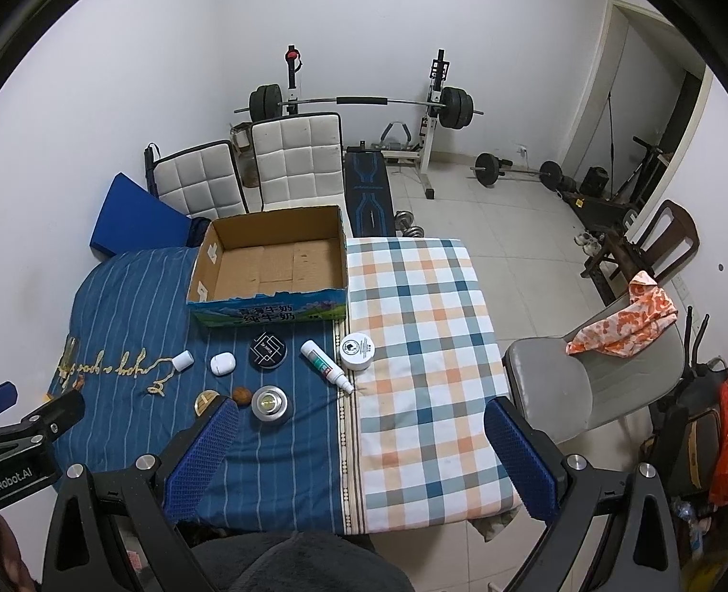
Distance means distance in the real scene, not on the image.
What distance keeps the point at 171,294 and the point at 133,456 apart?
0.411 metres

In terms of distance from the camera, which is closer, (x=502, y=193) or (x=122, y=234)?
(x=122, y=234)

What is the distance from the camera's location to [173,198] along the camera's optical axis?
102.0 centimetres

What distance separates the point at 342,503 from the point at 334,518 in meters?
0.032

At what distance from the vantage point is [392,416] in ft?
1.676

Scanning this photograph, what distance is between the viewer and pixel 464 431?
19.49 inches

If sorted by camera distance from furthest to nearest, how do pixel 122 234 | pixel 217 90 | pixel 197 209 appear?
pixel 217 90
pixel 197 209
pixel 122 234

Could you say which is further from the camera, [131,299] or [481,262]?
[481,262]

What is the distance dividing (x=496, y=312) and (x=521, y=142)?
1.783 meters

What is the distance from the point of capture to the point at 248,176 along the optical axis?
2.085 metres

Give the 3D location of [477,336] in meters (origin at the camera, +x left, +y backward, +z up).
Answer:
(-0.252, -0.614, -0.088)

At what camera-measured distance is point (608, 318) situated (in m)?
0.752

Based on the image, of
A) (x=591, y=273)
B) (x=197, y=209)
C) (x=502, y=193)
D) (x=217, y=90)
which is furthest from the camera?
(x=502, y=193)

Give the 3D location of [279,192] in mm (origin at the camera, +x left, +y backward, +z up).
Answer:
(393, -1291, 488)

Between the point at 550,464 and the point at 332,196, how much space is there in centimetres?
140.1

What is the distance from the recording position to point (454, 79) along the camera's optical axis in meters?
1.702

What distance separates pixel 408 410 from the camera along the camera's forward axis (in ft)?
1.704

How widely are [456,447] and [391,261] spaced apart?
1.481 feet

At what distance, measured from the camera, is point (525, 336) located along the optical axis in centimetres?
142.9

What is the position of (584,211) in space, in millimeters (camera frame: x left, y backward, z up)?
(-2057, -2102, 821)

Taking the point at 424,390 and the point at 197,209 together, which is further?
the point at 197,209

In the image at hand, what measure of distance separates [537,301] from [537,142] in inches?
65.98

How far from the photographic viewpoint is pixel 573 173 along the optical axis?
230.4 cm
